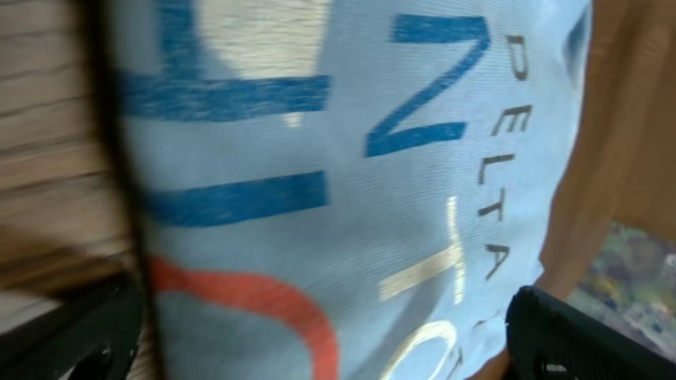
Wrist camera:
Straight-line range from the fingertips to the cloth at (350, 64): 5.5 cm.
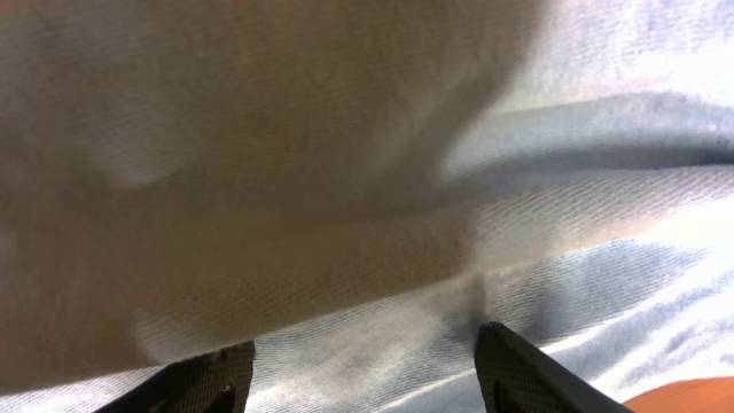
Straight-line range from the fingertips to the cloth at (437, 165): 4.9 cm.
